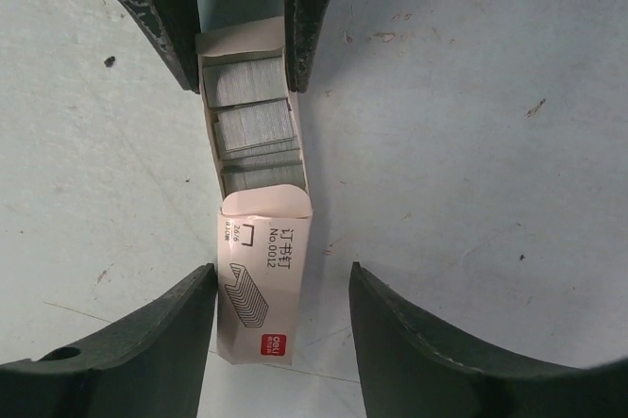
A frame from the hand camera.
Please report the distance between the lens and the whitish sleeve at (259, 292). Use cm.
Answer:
It's 13.3 centimetres away.
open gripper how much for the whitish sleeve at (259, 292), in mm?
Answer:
Somewhere near 27 millimetres.
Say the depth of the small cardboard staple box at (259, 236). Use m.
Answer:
Looks like 0.126 metres.
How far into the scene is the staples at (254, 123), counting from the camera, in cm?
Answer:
Roughly 12.6 centimetres from the viewpoint.
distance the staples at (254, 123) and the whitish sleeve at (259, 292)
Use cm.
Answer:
Somewhere around 5.4 centimetres.
